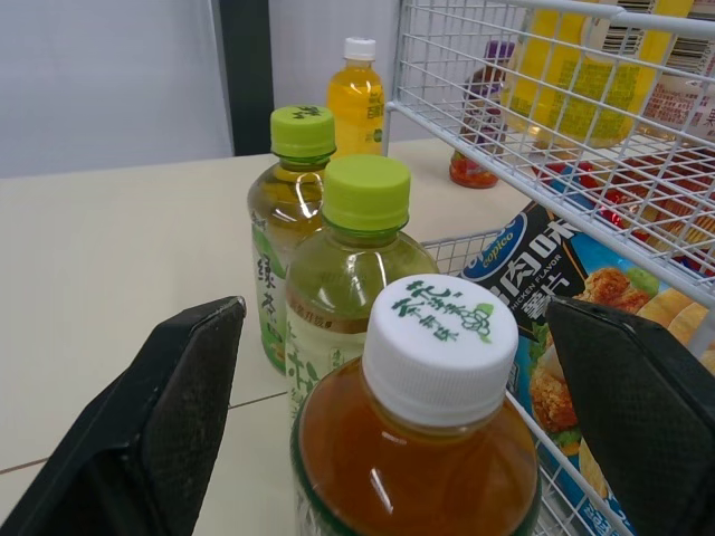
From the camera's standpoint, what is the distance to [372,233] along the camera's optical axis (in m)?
0.15

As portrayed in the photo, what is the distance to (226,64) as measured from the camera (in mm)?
633

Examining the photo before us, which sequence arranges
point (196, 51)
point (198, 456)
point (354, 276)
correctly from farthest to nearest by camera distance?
point (196, 51) > point (354, 276) > point (198, 456)

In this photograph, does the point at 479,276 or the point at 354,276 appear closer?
the point at 354,276

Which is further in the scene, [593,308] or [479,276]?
[479,276]

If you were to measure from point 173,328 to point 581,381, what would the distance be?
77 mm

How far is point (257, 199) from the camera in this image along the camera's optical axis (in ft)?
0.73

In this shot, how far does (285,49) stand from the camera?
668 millimetres

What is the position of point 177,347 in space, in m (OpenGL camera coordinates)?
(-0.029, -0.012, -0.069)

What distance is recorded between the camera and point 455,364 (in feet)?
0.23

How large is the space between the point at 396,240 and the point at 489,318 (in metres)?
0.08

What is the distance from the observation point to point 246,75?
2.149 feet

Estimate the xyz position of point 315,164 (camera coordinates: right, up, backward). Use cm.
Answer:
(-2.2, 5.1, -21.3)

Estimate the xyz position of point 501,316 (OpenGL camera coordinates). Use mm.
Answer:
(26, -9, -82)

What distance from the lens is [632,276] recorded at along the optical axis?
0.19 metres

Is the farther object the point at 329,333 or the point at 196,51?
the point at 196,51

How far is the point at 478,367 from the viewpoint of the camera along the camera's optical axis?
0.07 m

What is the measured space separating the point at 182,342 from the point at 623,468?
75mm

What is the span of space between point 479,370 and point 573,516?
165 millimetres

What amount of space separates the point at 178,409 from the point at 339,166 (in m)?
0.10

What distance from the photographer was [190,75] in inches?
25.23

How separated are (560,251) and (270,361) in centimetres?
18.4

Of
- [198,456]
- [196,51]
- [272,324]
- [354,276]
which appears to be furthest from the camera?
[196,51]
